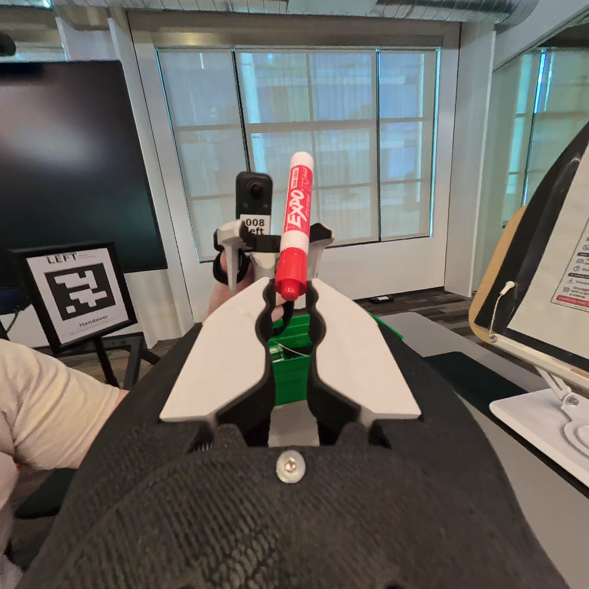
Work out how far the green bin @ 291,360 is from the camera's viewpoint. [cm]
It's roughly 45.4 cm from the lens.

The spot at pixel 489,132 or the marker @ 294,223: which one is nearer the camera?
Going with the marker @ 294,223.

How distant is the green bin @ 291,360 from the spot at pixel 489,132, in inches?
Close to 146.8 in.

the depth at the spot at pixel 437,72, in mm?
That's 2783 mm.

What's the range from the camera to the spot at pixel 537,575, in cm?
Looks like 4.0 cm.

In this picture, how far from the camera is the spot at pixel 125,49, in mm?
The depth is 2060 mm.

